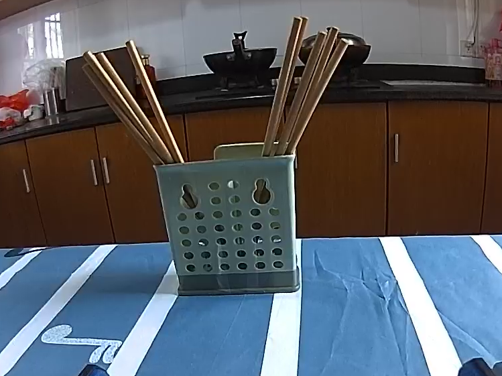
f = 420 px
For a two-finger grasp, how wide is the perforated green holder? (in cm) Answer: 13.1 cm.
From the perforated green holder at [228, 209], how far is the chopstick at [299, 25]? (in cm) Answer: 18.6 cm.
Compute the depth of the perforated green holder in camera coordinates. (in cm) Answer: 40.1 cm.
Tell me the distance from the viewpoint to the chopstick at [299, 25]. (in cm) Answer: 30.0 cm.
